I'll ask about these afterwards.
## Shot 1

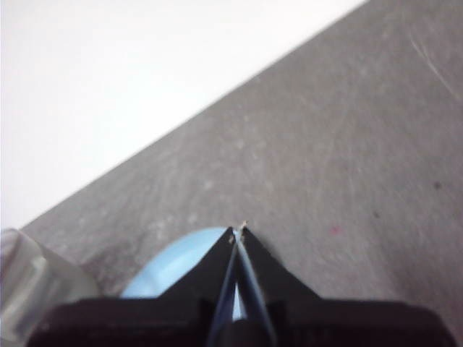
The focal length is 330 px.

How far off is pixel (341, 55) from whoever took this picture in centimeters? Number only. 55.3
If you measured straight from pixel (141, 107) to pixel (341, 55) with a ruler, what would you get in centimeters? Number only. 47.0
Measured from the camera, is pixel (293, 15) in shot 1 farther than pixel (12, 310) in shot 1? Yes.
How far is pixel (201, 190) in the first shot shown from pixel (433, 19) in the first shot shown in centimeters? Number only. 41.6
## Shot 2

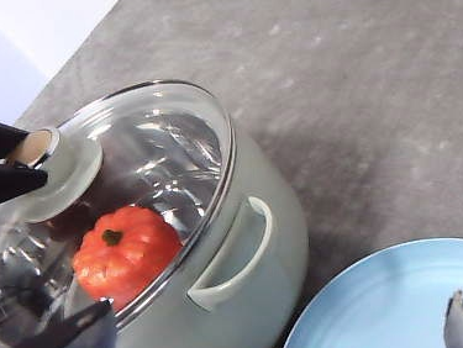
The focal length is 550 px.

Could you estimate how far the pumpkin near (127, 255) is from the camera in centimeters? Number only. 40.0
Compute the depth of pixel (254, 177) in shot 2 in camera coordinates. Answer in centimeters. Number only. 36.5
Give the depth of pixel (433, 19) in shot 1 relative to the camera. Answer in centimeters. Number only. 46.6
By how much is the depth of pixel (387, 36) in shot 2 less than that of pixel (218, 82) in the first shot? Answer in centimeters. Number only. 18.5
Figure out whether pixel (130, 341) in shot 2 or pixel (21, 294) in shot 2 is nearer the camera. pixel (130, 341) in shot 2
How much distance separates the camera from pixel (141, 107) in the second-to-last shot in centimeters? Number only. 78.7
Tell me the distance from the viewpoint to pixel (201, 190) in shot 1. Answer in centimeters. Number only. 49.7
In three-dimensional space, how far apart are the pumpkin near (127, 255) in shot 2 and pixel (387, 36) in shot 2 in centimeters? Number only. 35.4
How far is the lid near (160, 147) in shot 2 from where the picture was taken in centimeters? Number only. 48.0
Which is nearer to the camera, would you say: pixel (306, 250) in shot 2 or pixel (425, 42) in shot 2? pixel (306, 250) in shot 2
